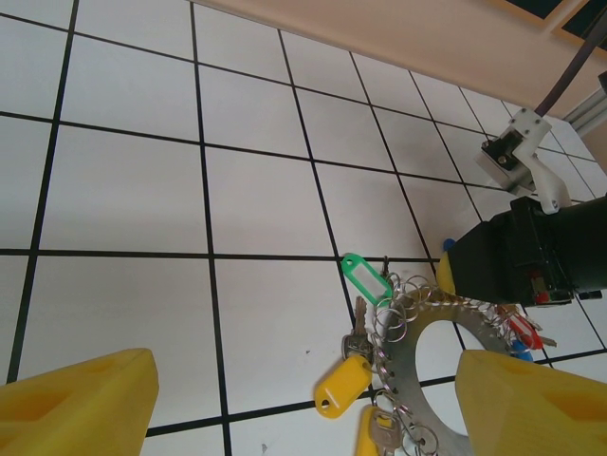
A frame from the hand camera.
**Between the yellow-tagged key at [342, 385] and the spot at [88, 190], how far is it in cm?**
about 20.5 centimeters

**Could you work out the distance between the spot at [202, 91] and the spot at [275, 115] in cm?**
about 6.9 centimeters

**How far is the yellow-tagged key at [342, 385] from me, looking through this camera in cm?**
about 23.9 centimeters

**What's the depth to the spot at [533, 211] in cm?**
about 23.6 centimeters

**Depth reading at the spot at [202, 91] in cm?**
about 33.0 centimeters

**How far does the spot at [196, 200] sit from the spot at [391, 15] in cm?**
about 39.7 centimeters

